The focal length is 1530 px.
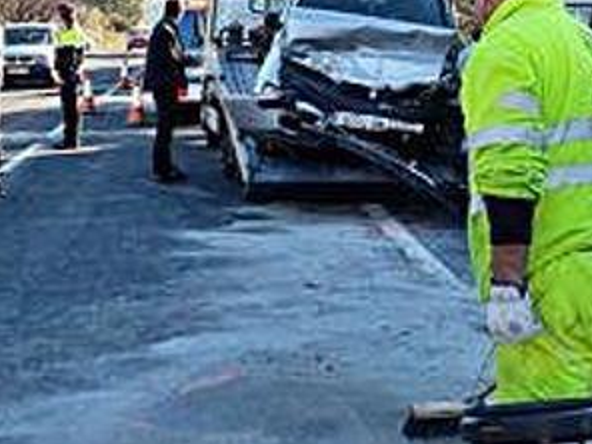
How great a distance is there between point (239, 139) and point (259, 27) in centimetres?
407

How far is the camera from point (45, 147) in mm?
19364

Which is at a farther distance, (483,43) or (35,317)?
(35,317)

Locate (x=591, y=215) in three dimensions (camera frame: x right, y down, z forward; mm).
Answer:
(750, -18, 3955)

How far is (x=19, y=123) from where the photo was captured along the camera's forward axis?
24.4 meters

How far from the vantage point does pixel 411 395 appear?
6567mm

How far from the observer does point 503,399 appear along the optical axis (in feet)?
13.4

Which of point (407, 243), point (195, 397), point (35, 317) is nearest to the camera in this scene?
point (195, 397)

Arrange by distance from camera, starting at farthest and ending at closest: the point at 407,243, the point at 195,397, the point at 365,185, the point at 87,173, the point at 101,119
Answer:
the point at 101,119 → the point at 87,173 → the point at 365,185 → the point at 407,243 → the point at 195,397

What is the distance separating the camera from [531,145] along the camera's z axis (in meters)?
3.86

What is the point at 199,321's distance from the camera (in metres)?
8.12

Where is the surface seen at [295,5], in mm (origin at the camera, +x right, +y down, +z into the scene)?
(-12, -2044, 14425)

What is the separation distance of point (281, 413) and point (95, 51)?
6753 centimetres

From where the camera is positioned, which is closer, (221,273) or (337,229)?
(221,273)

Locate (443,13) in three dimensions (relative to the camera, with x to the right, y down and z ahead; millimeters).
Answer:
(1403, -2004, 14759)

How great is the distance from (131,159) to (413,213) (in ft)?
18.4

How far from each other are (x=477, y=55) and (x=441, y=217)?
8.67 metres

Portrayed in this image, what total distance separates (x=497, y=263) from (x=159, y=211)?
29.9 ft

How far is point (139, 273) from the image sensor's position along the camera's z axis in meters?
9.68

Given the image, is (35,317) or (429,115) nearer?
(35,317)

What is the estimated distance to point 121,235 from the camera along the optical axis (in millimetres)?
11367

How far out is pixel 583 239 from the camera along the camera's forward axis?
3943 millimetres

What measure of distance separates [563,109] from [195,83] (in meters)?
18.8
